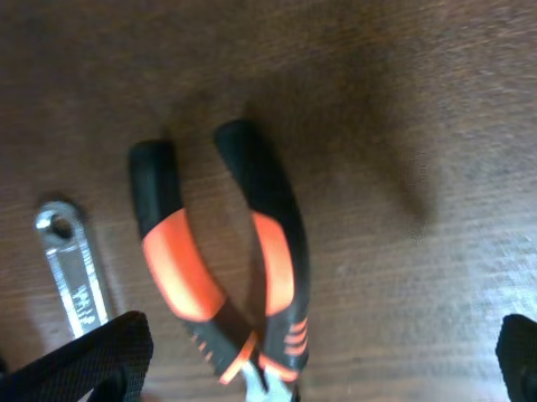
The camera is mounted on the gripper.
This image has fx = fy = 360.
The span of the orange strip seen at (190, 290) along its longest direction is 3.7 cm.
